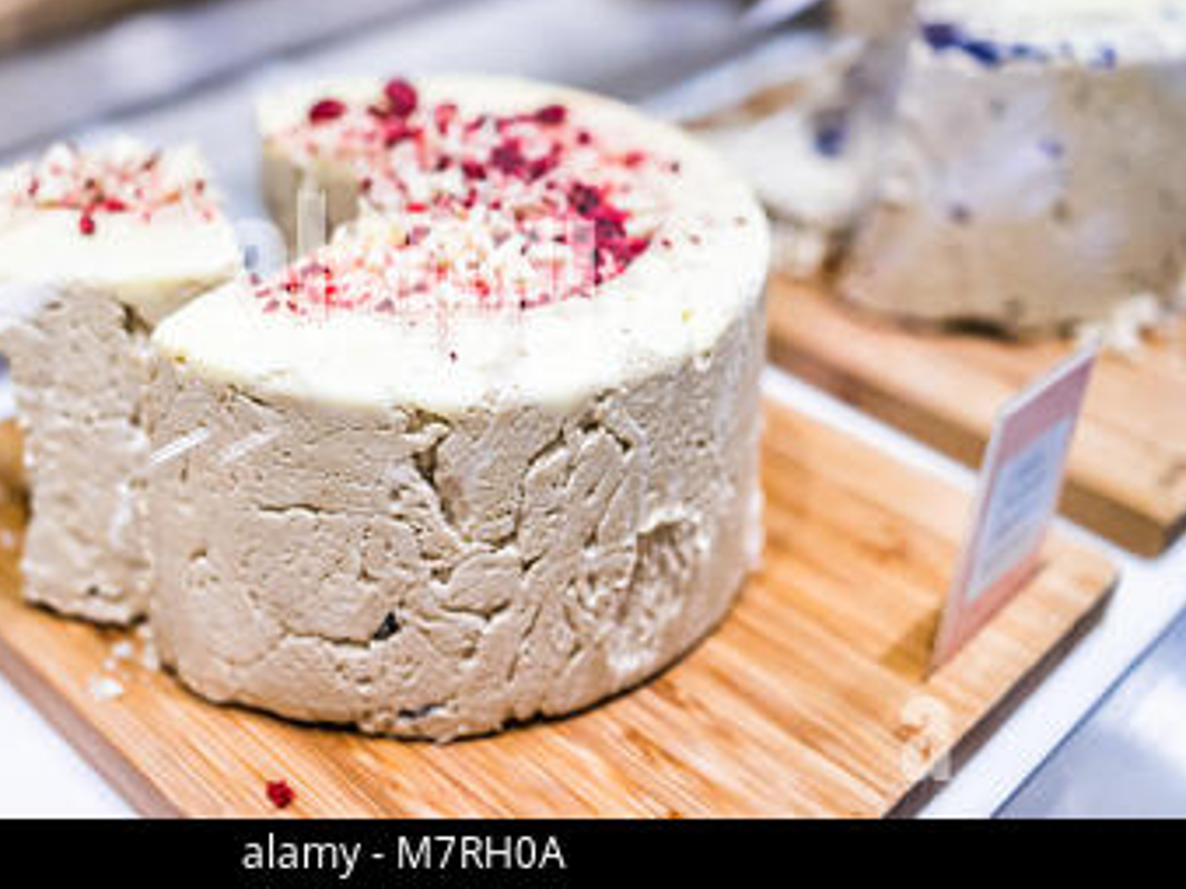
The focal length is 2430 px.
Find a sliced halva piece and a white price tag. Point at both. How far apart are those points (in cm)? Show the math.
Sliced halva piece: pixel (460, 414), depth ≈ 80.8 cm
White price tag: pixel (1012, 502), depth ≈ 87.6 cm
Offset in the image plane ≈ 20.4 cm
Depth offset = 87.6 - 80.8 = 6.8 cm
Distance = √(offset in the image plane² + depth offset²) = √(20.4² + 6.8²) = 21.5 cm
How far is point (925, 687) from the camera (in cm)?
89.9
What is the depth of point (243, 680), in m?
0.87
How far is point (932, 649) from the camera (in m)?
0.92
